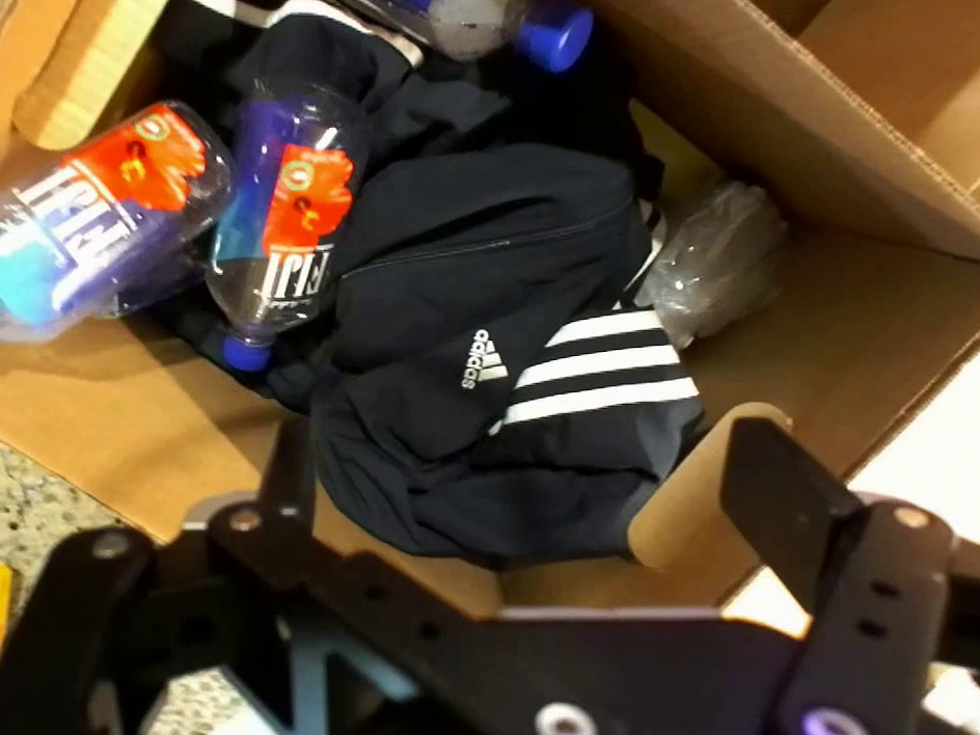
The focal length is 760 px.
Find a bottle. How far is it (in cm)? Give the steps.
Pixel: (80, 235)
Endpoints: (17, 184), (90, 314)
Apparent size = √((90 - 17)² + (314 - 184)²) = 149 px
Real size ≈ 6.5 cm
Depth = focal length × real size / apparent size = 760 × 6.5 / 149 = 33.2 cm
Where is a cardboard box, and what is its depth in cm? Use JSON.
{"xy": [905, 276], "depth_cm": 36.8}
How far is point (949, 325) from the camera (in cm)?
32.8
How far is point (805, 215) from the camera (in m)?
0.456
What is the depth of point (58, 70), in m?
0.328
